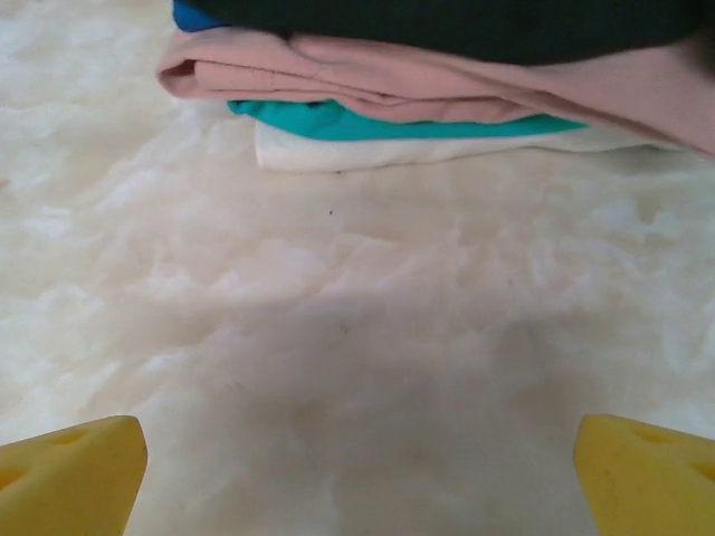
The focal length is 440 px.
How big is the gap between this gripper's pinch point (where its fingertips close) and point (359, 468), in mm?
46

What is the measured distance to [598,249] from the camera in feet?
0.53

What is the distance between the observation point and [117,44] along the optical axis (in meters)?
0.22

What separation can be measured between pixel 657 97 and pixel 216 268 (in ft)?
0.50

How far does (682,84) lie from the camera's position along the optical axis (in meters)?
0.12

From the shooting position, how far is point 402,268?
0.527 ft

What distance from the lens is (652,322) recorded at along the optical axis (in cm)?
14.8

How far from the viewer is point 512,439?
0.440ft

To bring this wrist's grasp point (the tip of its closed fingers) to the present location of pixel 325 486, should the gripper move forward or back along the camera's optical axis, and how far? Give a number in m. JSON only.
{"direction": "forward", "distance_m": 0.037}

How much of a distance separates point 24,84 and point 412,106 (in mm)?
195

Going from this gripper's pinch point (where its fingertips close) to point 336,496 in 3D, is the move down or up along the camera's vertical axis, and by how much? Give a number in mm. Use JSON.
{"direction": "down", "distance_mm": 31}

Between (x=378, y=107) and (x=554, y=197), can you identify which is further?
(x=554, y=197)

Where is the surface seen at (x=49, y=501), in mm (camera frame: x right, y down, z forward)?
(-47, 35, 67)

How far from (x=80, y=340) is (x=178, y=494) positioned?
0.214 ft

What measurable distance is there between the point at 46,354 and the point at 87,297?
0.076 feet

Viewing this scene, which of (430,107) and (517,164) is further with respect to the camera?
(517,164)

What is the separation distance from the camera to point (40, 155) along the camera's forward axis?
0.628 feet

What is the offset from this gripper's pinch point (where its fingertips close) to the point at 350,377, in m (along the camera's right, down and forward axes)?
(-0.003, -0.001, 0.051)

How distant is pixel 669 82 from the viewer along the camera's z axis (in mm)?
121

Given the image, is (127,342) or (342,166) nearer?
(127,342)

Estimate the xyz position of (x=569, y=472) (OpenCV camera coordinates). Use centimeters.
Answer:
(6.3, 6.0, 13.0)

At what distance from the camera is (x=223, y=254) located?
0.545ft

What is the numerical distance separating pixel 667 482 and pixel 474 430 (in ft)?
0.23

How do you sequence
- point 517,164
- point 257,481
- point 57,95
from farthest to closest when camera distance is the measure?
point 57,95
point 517,164
point 257,481

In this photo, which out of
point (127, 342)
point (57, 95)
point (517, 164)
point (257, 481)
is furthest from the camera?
point (57, 95)

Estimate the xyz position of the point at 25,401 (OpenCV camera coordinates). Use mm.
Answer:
(-111, 43, 145)
